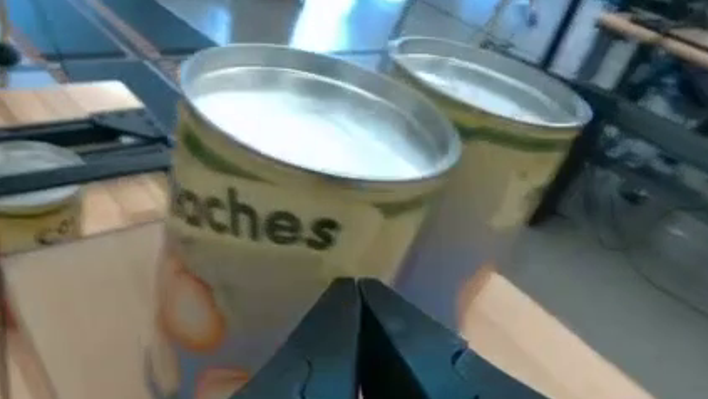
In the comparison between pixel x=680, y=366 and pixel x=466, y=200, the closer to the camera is pixel x=466, y=200.
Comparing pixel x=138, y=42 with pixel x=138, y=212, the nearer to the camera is pixel x=138, y=212.
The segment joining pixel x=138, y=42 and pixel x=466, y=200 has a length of 119.1 inches.
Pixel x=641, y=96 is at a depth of 104.4 inches.
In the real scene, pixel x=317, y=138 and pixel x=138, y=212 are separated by 14.6 inches, point to point.
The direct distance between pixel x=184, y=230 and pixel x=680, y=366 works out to 84.9 inches.
